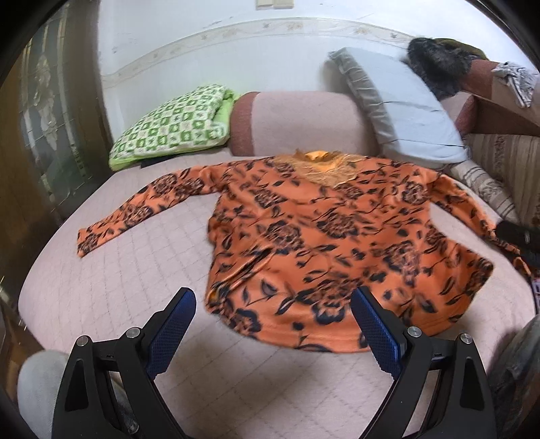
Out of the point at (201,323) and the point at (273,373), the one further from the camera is the point at (201,323).
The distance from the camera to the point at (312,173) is 44.5 cm.
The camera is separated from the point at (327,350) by 17.0 cm.
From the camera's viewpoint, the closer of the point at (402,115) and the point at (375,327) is the point at (375,327).
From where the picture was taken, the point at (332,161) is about 46.7 cm away.
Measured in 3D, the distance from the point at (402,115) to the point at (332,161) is 31.4 cm.
